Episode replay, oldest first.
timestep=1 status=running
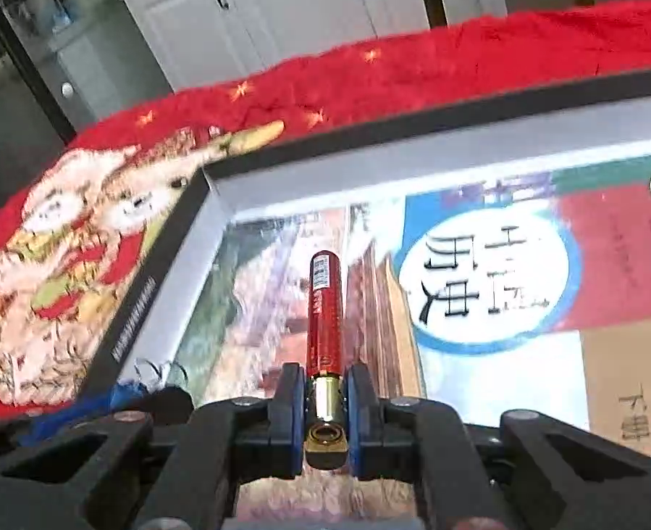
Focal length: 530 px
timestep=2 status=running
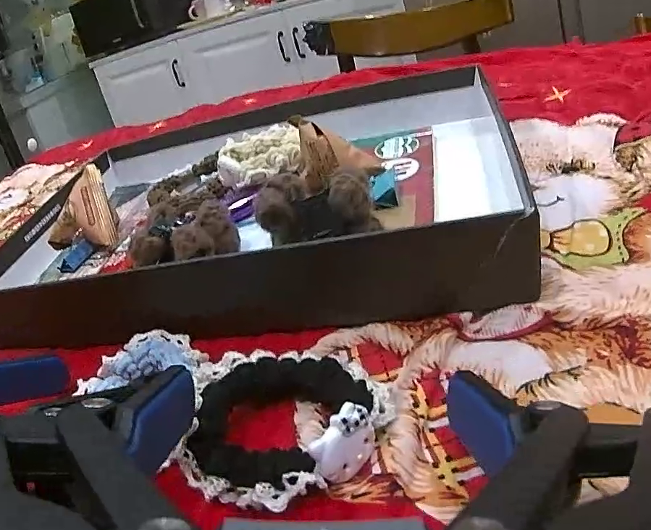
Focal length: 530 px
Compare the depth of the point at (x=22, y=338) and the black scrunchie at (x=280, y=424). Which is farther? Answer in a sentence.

It's the point at (x=22, y=338).

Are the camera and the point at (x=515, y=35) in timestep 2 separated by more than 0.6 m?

yes

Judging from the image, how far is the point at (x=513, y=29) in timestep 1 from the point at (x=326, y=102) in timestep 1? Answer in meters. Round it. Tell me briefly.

0.16 m

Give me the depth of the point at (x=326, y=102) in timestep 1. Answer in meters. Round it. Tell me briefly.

Maybe 0.40 m.

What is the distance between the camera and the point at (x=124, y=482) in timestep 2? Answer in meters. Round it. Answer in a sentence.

It's about 0.07 m away.

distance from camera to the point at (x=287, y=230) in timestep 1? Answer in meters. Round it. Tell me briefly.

Roughly 0.28 m.

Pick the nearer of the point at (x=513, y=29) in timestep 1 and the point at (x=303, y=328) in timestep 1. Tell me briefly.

the point at (x=303, y=328) in timestep 1

